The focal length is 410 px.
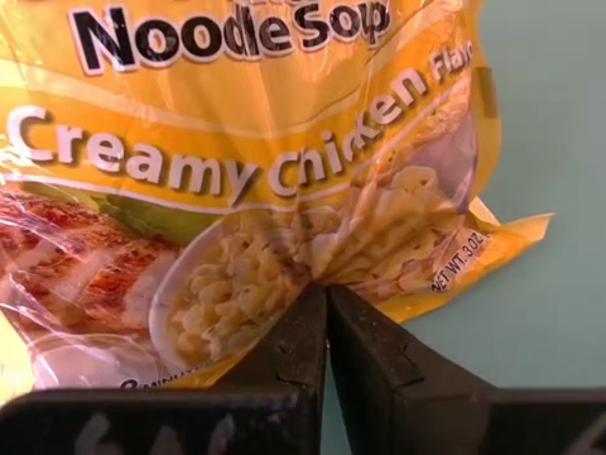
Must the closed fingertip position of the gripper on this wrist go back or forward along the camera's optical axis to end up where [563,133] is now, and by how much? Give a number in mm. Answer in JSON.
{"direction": "forward", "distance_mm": 21}

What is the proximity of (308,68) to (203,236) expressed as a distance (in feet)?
0.134

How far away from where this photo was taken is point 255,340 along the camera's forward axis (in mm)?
95

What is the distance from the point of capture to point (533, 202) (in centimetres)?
11.8

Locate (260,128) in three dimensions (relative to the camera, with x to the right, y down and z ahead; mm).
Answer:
(-9, -20, 84)

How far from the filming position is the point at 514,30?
5.81 inches

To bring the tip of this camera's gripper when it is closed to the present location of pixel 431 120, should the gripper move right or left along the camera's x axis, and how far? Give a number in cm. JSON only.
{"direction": "right", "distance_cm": 2.4}

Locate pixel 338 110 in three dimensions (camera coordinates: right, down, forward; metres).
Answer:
(0.008, -0.025, 0.089)

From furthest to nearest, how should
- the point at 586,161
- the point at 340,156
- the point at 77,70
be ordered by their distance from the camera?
the point at 586,161 → the point at 340,156 → the point at 77,70

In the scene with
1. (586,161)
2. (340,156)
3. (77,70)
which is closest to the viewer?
(77,70)

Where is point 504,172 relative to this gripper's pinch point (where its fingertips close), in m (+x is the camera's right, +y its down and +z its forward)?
(0.053, -0.036, 0.012)

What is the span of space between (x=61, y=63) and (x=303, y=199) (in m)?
0.053

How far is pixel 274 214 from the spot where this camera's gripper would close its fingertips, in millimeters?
32

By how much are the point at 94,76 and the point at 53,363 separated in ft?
0.188

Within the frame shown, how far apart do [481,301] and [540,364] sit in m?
0.020

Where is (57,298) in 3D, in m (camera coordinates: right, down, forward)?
(-0.049, 0.014, 0.079)

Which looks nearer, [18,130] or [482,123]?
[18,130]

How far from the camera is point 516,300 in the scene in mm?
106

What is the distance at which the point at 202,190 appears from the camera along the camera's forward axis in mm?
82

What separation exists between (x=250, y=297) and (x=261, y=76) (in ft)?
0.155

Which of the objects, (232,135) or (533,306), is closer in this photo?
(232,135)

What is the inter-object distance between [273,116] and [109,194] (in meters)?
0.036

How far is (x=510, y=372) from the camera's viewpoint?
9.9cm

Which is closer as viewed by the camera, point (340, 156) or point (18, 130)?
point (18, 130)

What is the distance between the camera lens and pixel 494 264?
0.107m

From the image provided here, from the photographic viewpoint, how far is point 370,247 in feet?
0.330

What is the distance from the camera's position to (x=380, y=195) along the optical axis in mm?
97
